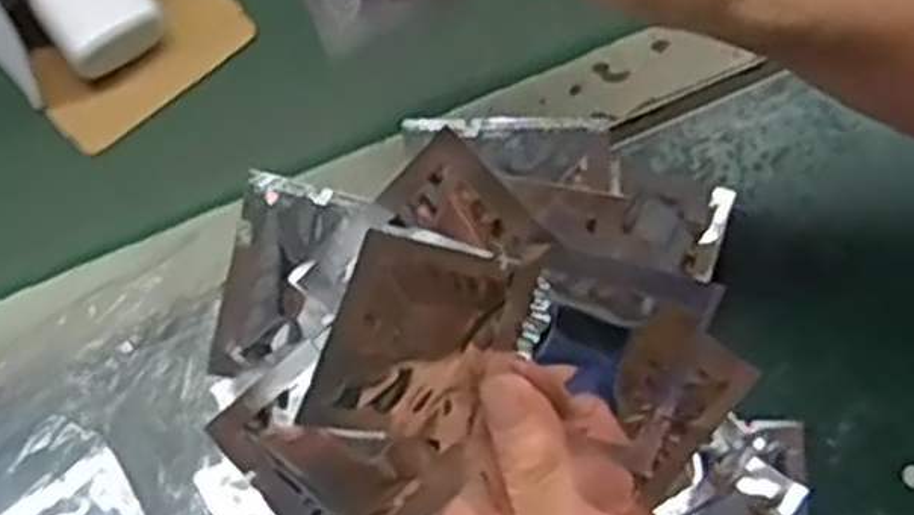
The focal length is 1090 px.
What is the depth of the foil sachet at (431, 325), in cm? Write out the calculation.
Opposite edges: (453, 239), (378, 433)
Physical span ≈ 6.3 cm
Span in pixels = sqrt((453 - 378)^2 + (433 - 239)^2) = 208 px
Depth = focal length * physical span / span in pixels = 1090 * 6.3 / 208 = 33.0 cm
